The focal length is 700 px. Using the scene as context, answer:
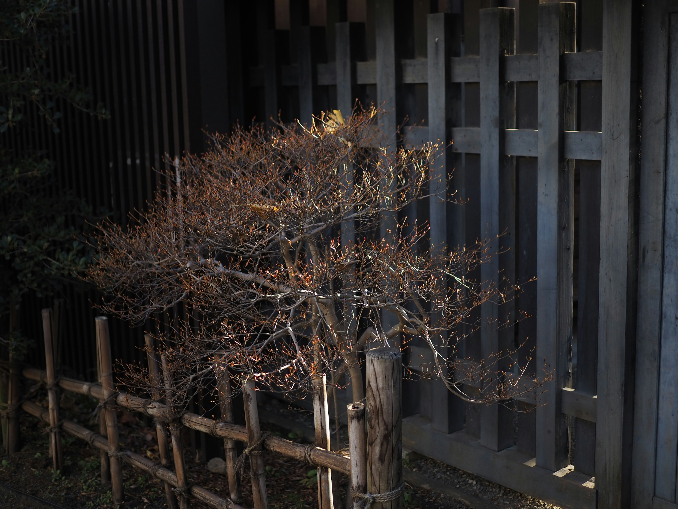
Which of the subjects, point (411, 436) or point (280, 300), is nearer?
point (280, 300)

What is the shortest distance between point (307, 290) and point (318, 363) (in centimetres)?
37

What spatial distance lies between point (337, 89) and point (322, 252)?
1.26 metres

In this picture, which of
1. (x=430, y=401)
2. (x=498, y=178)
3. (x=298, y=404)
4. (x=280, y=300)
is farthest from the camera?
(x=298, y=404)

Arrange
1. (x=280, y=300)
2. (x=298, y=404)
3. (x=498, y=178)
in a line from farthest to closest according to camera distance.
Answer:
(x=298, y=404) > (x=498, y=178) > (x=280, y=300)

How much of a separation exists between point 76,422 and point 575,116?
4.42 meters

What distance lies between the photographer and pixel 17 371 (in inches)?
212

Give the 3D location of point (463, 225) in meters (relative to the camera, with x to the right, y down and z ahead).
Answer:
(0.81, -0.19, 4.54)

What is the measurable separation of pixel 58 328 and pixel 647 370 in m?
4.51

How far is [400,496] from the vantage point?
2.97 m

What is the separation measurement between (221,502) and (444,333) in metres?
1.74

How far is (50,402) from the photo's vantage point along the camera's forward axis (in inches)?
198

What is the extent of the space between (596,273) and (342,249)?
1416mm

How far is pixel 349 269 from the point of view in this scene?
3492mm

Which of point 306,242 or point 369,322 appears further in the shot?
point 369,322

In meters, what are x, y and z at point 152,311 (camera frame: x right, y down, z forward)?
(-1.15, 0.35, 4.30)

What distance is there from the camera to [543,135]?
388cm

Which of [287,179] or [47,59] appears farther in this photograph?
[47,59]

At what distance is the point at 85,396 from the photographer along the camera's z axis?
6078 mm

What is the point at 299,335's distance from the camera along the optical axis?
3.93 metres

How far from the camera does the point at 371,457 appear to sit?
2.92 m

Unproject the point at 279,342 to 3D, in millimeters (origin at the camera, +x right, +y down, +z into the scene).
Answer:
(-481, 707, 5617)

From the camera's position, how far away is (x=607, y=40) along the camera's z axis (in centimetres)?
353
